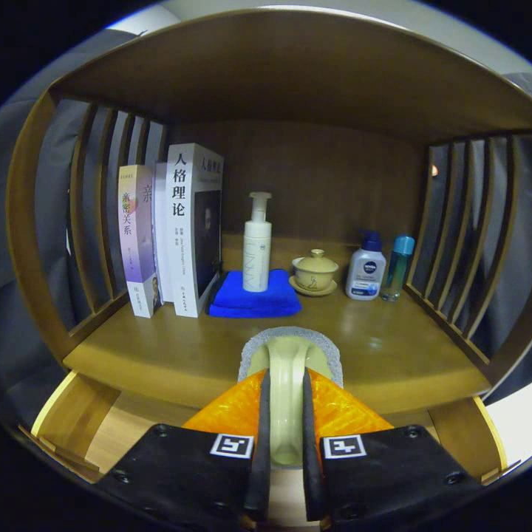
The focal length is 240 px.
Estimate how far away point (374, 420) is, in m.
0.078
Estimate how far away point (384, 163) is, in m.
0.406
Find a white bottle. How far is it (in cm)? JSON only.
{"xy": [367, 261], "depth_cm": 38.7}
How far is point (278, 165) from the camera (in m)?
0.409
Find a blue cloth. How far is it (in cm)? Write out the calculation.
Position in the image: (273, 304)
Edge pixels: (216, 295), (295, 292)
Size in pixels = √((295 - 216)² + (295 - 292)²) = 79 px
True size ≈ 12.0 cm
Depth = focal length × true size / size in pixels = 240 × 12.0 / 79 = 36.5 cm
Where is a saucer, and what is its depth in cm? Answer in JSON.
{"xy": [308, 292], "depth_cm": 40.6}
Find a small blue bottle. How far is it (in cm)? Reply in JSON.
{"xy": [403, 244], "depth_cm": 37.3}
